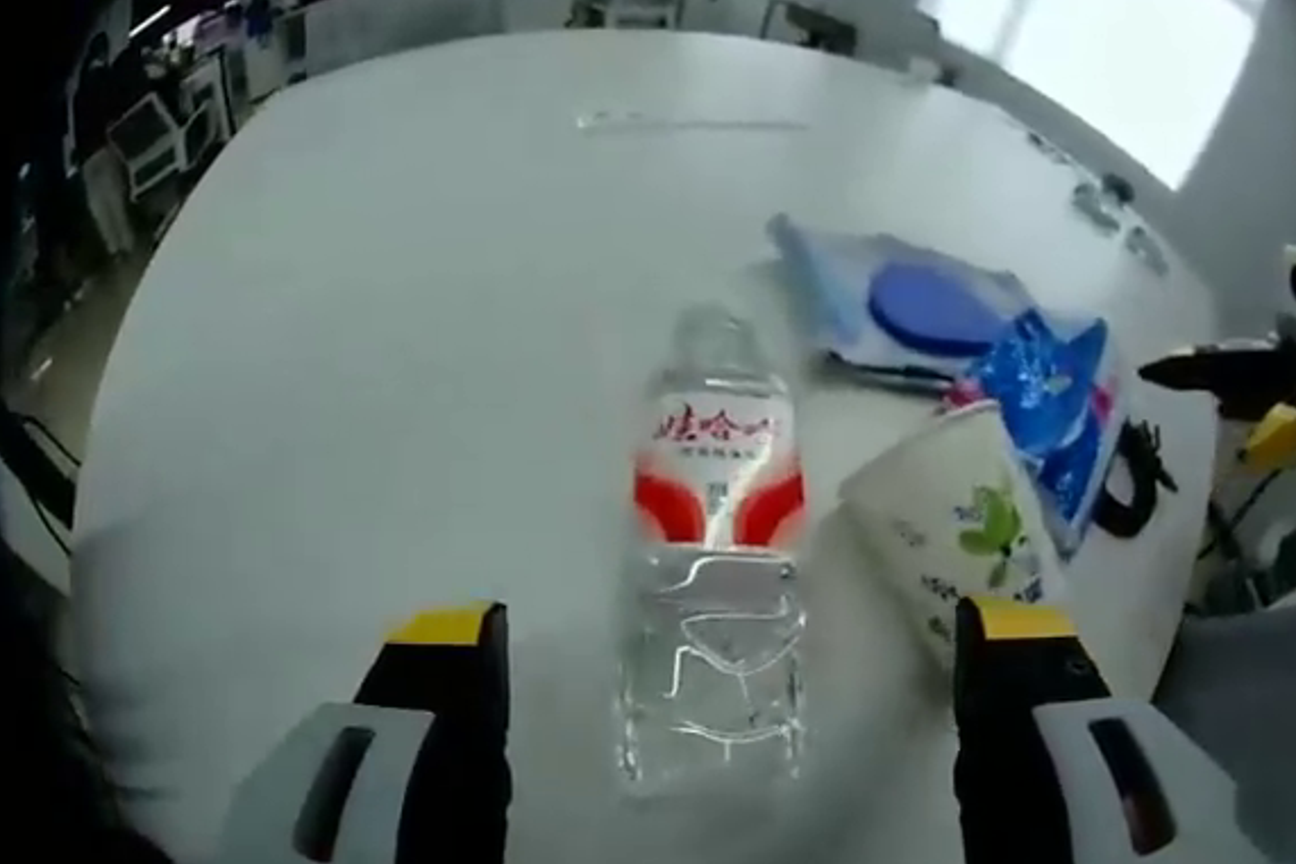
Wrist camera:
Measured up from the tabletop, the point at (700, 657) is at five centimetres.
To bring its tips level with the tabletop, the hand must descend three centimetres.
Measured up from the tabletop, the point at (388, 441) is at zero centimetres.
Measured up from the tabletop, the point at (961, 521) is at five centimetres.
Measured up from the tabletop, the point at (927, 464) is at six centimetres.
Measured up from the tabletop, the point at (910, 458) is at five centimetres.
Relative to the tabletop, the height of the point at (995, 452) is six centimetres.
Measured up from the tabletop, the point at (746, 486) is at six centimetres.
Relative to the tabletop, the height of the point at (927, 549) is four centimetres.
